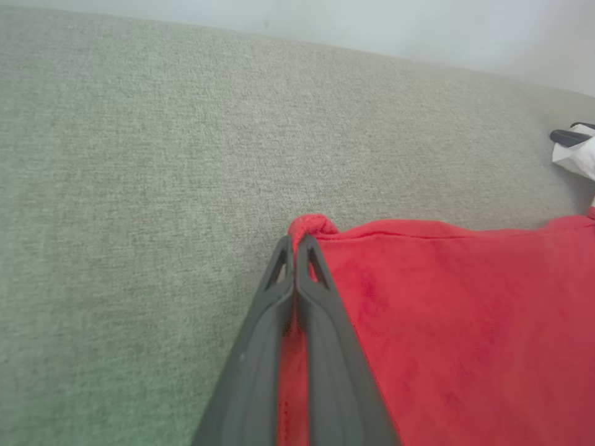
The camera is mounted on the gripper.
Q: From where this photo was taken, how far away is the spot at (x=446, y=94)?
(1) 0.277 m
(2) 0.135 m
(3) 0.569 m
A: 1
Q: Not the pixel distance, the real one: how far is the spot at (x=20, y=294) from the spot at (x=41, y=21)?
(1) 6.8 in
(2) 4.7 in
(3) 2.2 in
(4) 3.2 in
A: 1
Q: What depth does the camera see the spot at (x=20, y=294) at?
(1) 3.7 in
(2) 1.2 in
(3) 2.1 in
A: 1
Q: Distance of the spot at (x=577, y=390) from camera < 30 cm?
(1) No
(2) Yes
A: 2
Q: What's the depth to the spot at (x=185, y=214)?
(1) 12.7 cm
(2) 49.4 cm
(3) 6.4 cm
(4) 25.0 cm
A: 1
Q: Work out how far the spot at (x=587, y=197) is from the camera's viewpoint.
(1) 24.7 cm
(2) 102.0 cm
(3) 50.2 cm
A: 1
